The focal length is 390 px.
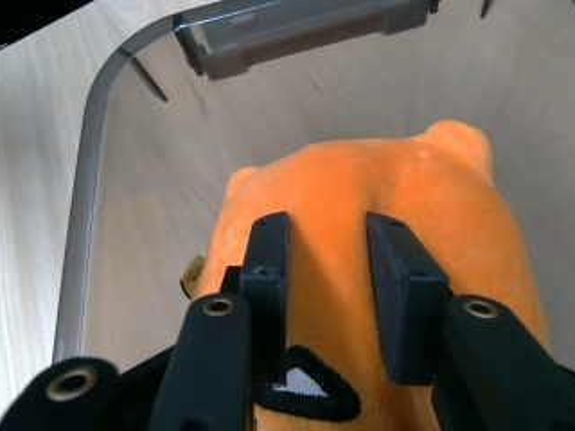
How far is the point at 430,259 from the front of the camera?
0.261ft

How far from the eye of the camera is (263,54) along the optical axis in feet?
0.517

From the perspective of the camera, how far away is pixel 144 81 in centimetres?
14.8

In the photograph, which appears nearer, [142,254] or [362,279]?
[362,279]

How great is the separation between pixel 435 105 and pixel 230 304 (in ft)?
0.761

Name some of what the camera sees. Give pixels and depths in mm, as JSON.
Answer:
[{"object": "plush", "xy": [446, 198], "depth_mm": 118}]

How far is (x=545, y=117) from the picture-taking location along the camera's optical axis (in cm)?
23.7

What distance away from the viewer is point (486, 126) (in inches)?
9.56

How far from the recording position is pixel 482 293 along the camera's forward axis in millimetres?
95

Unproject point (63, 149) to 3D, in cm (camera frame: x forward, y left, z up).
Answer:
(31.1, 17.9, 5.3)

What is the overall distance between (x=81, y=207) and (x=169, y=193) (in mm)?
157

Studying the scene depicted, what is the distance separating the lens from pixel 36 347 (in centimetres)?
24.7

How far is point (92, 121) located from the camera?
0.132 meters

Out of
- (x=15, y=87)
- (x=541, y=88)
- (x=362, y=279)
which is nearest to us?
(x=362, y=279)

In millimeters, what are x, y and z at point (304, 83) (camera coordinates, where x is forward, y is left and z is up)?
(286, -13, 97)

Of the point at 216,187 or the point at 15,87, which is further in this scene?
the point at 15,87

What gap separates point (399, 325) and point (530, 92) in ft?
0.778

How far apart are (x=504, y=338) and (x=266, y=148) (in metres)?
0.225
